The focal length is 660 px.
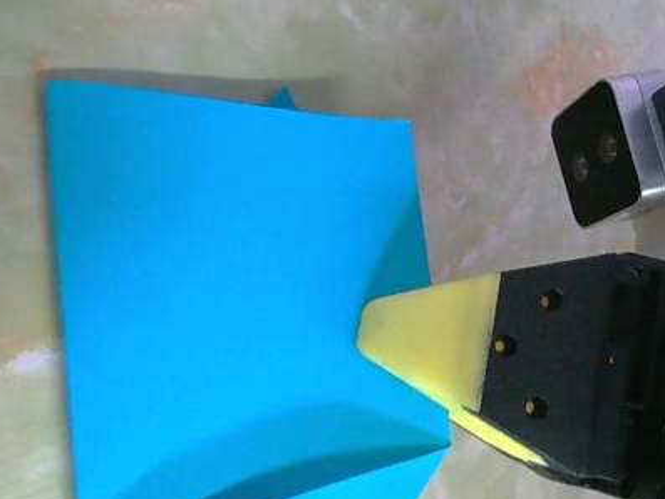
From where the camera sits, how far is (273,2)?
7.80 inches

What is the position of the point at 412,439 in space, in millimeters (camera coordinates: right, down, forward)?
(22, 53, 179)

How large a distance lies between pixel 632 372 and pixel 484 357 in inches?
1.76

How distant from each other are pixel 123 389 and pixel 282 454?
0.137 feet

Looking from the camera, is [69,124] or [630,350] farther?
[630,350]

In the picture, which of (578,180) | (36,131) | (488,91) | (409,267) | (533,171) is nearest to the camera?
(36,131)

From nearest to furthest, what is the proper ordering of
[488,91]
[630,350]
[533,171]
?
[630,350] → [488,91] → [533,171]

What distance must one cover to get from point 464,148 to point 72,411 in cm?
18.9

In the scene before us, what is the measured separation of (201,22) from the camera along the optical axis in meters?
0.178

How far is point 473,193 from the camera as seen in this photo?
28.0 centimetres

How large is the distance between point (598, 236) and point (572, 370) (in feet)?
0.843

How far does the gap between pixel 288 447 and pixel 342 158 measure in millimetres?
79

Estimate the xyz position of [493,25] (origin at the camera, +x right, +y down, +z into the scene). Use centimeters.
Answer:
(7.3, -10.1, 29.9)

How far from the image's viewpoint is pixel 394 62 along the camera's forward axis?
24.0 centimetres

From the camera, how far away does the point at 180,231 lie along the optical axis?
0.532 ft

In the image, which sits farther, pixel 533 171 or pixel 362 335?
pixel 533 171

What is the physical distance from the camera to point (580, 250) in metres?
0.371

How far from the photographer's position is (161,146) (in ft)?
0.534

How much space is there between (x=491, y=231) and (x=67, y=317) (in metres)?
0.195

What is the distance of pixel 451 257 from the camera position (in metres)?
0.265

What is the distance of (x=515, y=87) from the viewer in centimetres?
31.3

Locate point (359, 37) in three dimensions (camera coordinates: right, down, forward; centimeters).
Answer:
(0.9, -7.1, 22.6)

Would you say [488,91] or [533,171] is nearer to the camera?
[488,91]
